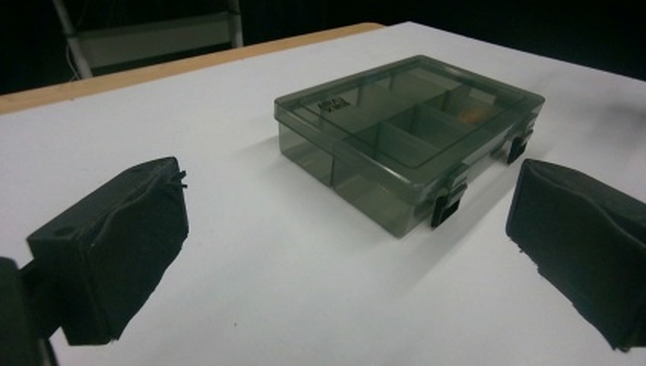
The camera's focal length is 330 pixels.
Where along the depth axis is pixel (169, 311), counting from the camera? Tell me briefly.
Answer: Pixel (169, 311) lies at roughly 6.4 inches from the camera.
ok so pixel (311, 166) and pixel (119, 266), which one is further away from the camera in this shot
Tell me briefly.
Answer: Looking at pixel (311, 166) and pixel (119, 266), the one further back is pixel (311, 166).
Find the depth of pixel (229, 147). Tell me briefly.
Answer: Measured from the camera, pixel (229, 147) is 11.1 inches away.
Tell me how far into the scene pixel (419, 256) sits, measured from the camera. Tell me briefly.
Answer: The z-distance from the camera to pixel (419, 256) is 7.9 inches.
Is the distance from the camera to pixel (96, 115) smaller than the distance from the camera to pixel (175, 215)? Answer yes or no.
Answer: no
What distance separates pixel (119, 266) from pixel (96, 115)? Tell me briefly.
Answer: Pixel (96, 115) lies at a distance from pixel (119, 266) of about 12.2 inches.
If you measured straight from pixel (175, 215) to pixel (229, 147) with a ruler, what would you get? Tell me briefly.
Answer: Taking depth into account, pixel (175, 215) and pixel (229, 147) are 8.3 inches apart.
